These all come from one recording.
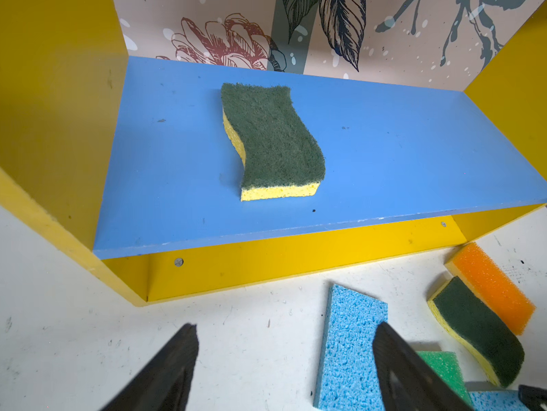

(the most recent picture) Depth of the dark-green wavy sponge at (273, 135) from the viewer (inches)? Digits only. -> 7.5
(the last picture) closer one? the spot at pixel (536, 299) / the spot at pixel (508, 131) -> spot at pixel (508, 131)
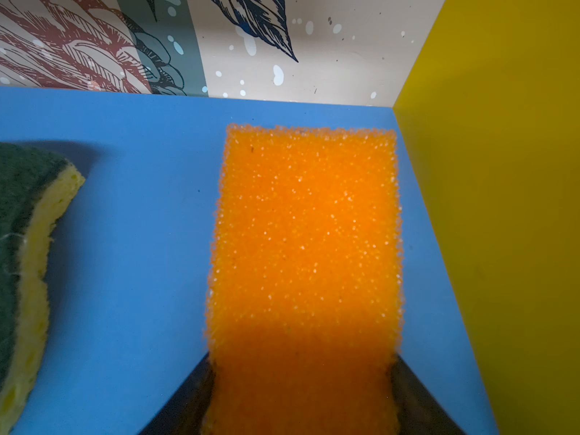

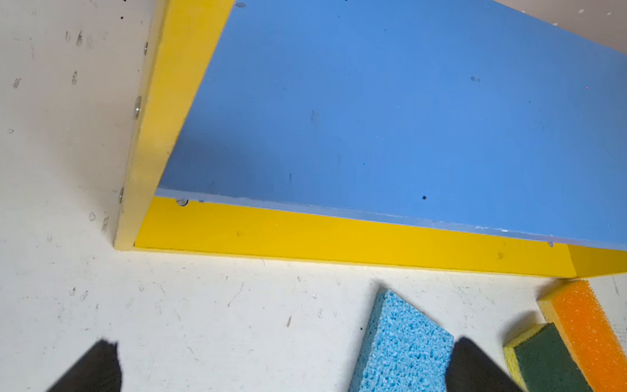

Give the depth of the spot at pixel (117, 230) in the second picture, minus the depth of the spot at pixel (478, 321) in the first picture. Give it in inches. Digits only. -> -6.9
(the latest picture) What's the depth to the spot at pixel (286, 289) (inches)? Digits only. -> 13.2
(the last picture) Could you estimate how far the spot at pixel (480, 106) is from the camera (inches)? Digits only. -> 11.4
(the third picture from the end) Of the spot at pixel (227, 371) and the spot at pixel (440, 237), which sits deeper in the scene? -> spot at pixel (440, 237)
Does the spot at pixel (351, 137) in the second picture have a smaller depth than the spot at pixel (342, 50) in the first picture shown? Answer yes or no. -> Yes.
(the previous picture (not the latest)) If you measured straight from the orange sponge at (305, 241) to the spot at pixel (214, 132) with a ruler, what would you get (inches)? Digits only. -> 4.4
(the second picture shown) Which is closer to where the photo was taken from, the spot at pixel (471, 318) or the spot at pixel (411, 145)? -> spot at pixel (471, 318)
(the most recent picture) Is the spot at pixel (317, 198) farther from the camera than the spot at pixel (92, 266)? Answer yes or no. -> No.
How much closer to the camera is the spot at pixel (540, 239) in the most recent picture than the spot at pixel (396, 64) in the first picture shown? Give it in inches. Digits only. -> 10.6
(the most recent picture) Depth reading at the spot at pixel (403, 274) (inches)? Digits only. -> 15.6
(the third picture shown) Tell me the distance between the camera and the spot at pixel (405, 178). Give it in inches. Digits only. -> 9.2
